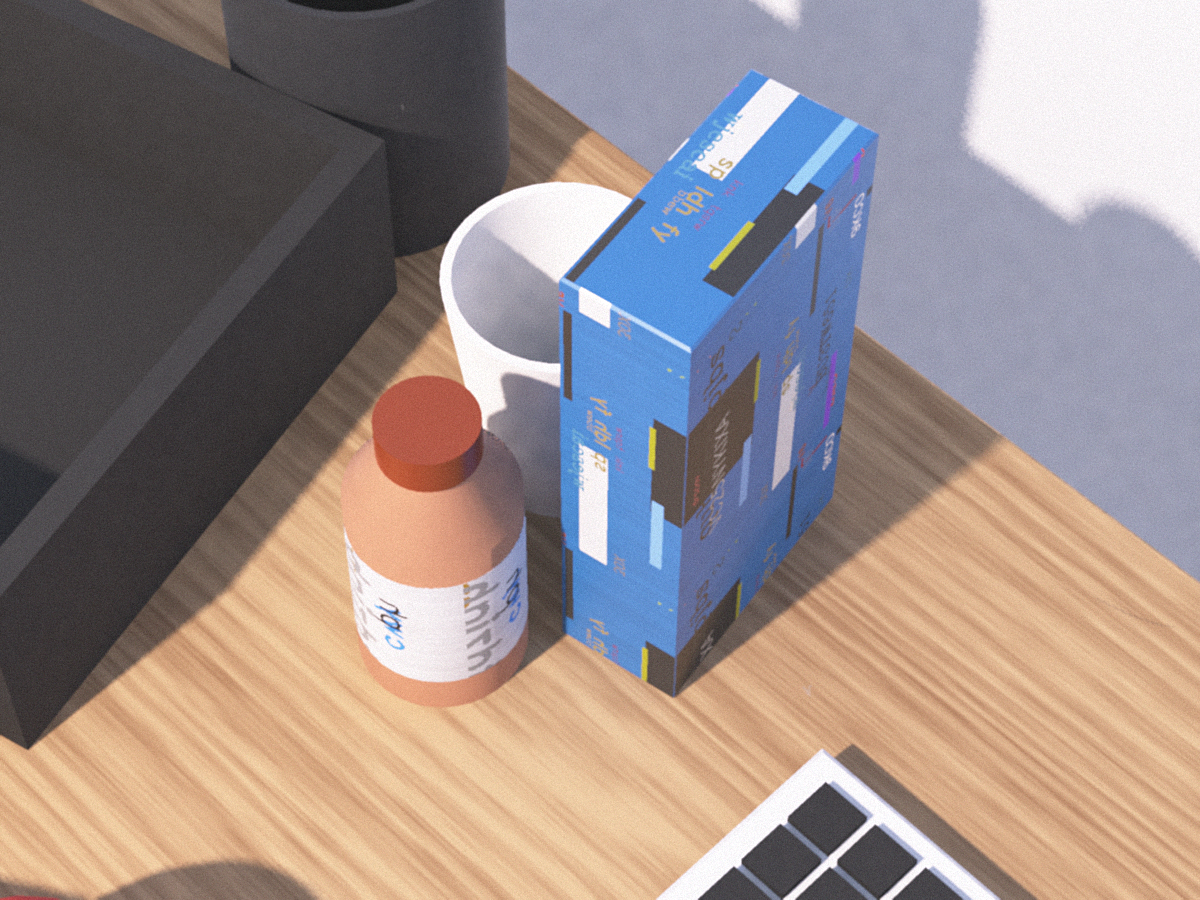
**Question:** Work out how far the box located at [708, 376] is from the camera's viewpoint. Tell me briefly.
**Answer:** About 72.1 centimeters.

**Question:** What depth would a depth sensor at the camera report for the bottle located at [436, 547]? Tell me briefly.
**Answer:** Around 77.3 centimeters.

**Question:** I'd like the distance from the camera to the spot at pixel [861, 578]. Answer in a sentence.
**Answer:** The spot at pixel [861, 578] sits about 86.5 centimeters away.

**Question:** what is distance of the spot at pixel [1173, 118] to the camera
Tell me briefly.
**Answer:** Roughly 113.3 centimeters from the viewpoint.

**Question:** Tell me how far it is between the box located at [708, 376] and the spot at pixel [1173, 118]. Tell me briefly.
**Answer:** About 47.3 centimeters, straight-line.

**Question:** Depth estimate for the spot at pixel [282, 111], please. Answer in a sentence.
**Answer:** The camera is 87.4 centimeters from the spot at pixel [282, 111].

**Question:** How far does the camera sit from the spot at pixel [459, 35]? Tell me briefly.
**Answer:** 86.9 centimeters from the camera.

**Question:** depth of the spot at pixel [382, 689]
Answer in a sentence.
**Answer:** It's about 84.2 centimeters away.

